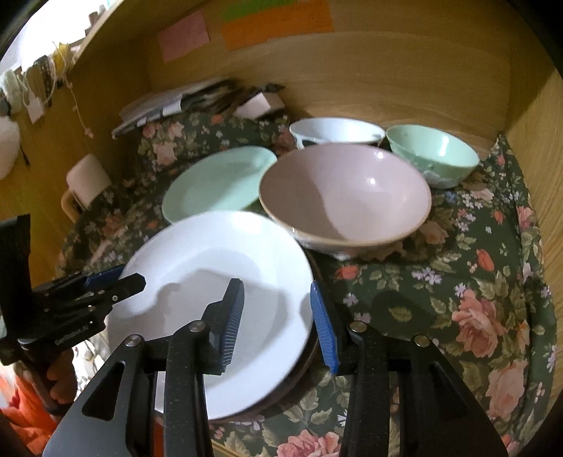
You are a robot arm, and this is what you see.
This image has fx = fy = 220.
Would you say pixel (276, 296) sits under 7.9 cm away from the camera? no
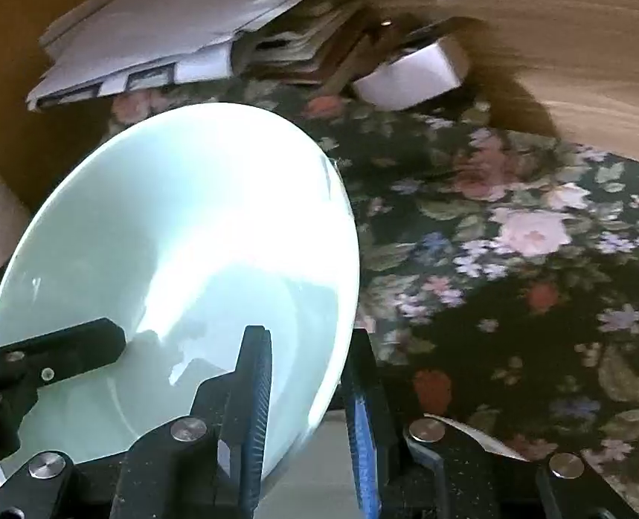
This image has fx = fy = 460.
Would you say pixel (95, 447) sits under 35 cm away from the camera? yes
